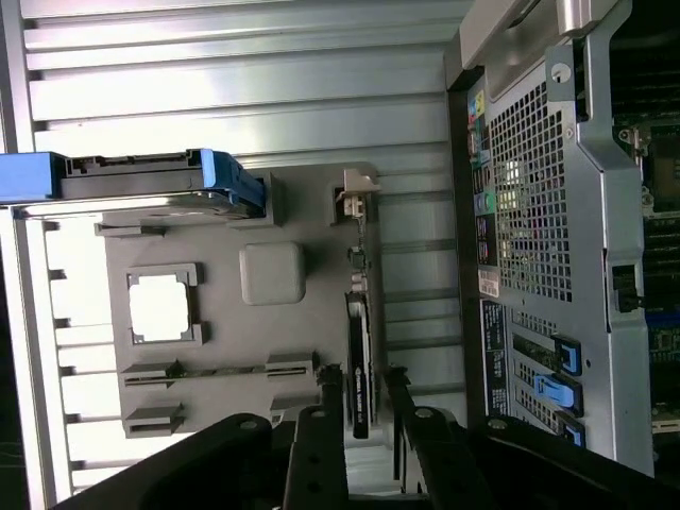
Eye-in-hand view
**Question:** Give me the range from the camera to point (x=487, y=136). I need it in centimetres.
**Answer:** 28.8

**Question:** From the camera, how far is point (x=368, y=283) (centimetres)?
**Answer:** 26.2

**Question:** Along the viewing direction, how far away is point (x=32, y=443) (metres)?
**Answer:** 0.340

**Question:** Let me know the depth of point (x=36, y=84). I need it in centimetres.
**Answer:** 33.4

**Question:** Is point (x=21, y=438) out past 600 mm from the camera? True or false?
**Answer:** false

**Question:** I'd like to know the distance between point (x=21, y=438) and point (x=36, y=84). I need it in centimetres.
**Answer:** 29.0

